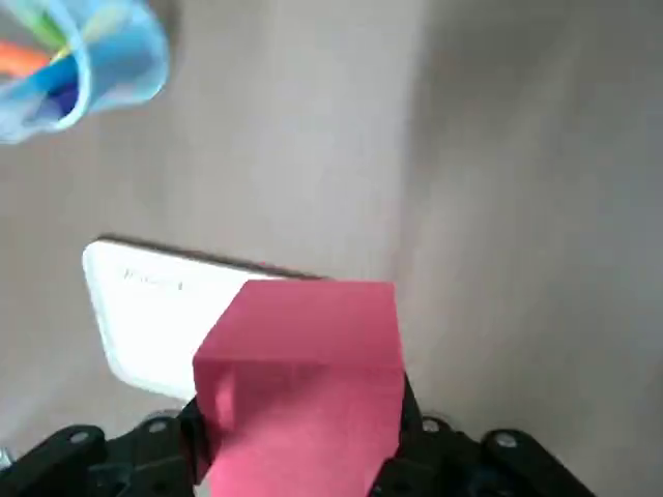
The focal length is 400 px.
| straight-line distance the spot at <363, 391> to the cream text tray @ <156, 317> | 16.5 inches. |
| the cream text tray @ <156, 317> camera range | 18.5 inches. |
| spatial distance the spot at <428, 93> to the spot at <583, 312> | 9.2 inches. |
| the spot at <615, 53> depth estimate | 10.2 inches. |
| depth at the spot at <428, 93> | 11.6 inches. |
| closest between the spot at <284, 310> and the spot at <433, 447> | The spot at <433, 447>. |
